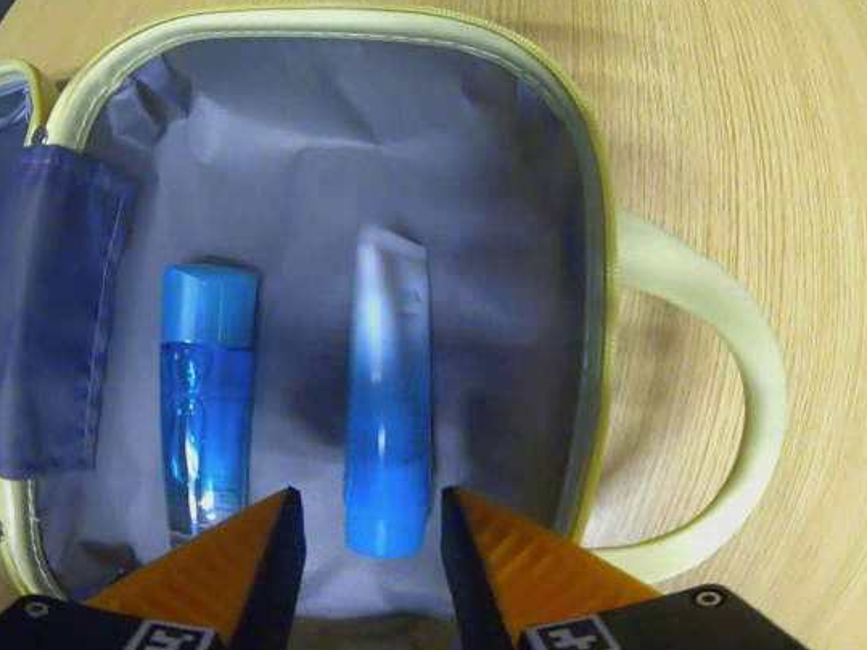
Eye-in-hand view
Question: I'm wondering whether the blue squeeze tube is less wide than 7 centimetres. Yes or no?
Answer: yes

Question: How far away does the pale yellow-rimmed soft suitcase sit from the point where this was shot? No need to be exact. Write numbers in words.
Answer: sixteen centimetres

Question: Does the blue cap surpass 6 centimetres in width? Yes or no?
Answer: no

Question: Next, the distance between the light wooden desk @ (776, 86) and the blue squeeze tube @ (386, 407). No need to be exact. Write numbers in words.
Answer: twenty-eight centimetres

Question: Find the depth of the blue cap. No need to be exact. Write numbers in words.
Answer: twenty centimetres

